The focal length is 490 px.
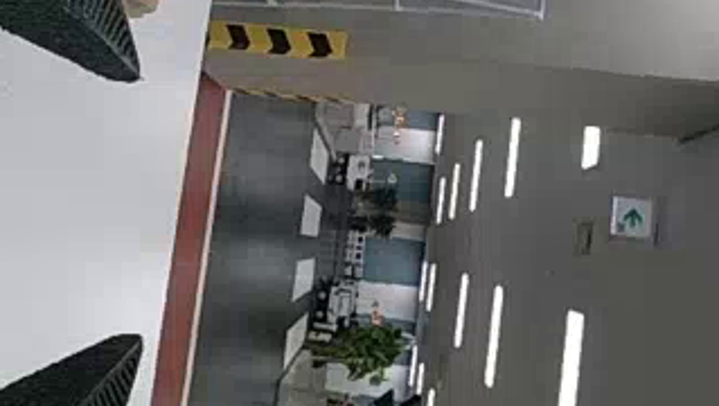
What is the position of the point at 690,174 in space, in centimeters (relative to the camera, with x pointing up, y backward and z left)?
(15.9, -282.9, -186.5)

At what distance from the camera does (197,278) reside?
2933mm

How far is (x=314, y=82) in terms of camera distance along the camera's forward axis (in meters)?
2.656

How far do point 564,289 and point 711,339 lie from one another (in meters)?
1.987

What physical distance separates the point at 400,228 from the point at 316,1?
1066.6 centimetres

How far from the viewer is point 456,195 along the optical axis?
10273mm

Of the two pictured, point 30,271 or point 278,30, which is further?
point 278,30

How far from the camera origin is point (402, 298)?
12030 mm

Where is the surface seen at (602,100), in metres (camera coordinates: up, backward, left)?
(0.503, -2.446, -1.190)

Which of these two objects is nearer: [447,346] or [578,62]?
[578,62]

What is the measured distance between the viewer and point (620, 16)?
2.138m

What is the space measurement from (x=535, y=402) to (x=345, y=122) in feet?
15.302

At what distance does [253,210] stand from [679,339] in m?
3.057

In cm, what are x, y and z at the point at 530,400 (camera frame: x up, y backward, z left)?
(-202.4, -507.4, -175.2)

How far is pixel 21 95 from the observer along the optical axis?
0.304 m

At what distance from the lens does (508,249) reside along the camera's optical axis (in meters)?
6.597

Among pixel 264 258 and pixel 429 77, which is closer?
pixel 429 77

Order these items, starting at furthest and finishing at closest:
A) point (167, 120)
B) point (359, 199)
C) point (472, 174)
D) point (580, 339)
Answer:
point (359, 199), point (472, 174), point (580, 339), point (167, 120)

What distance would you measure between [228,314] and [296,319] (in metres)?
3.656

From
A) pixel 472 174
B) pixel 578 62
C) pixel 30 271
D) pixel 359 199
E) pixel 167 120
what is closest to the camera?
pixel 30 271

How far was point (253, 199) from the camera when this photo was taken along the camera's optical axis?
4052mm

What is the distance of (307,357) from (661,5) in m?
7.624

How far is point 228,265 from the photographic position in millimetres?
3563
